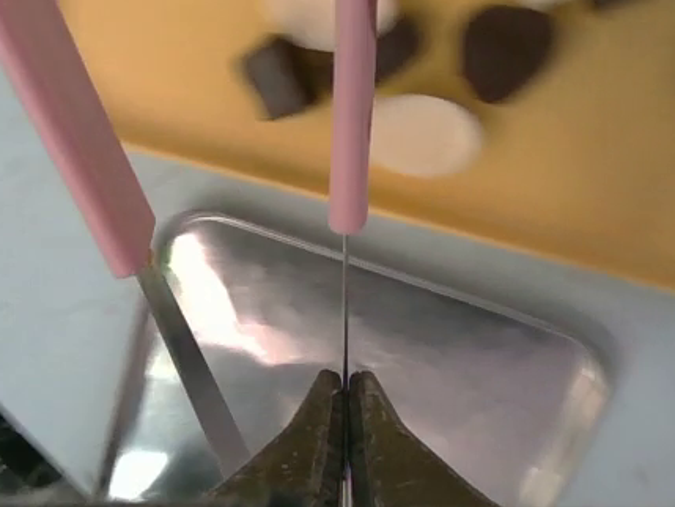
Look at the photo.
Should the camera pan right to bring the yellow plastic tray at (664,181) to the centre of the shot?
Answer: yes
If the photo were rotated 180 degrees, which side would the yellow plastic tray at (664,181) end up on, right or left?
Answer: left
